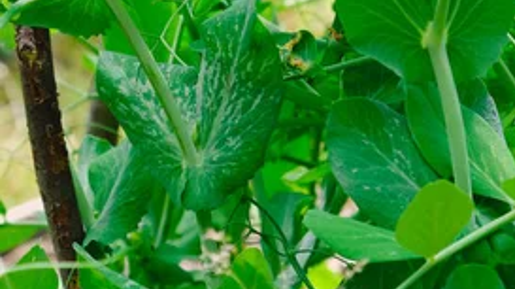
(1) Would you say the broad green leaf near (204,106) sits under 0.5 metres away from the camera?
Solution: No.
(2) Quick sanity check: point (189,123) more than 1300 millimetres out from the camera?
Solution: No.
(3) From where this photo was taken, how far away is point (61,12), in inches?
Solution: Approx. 31.5 inches.
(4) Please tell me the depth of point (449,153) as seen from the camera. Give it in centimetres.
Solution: Approx. 75.4 centimetres.
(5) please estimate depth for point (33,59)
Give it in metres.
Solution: Approx. 0.854 metres.
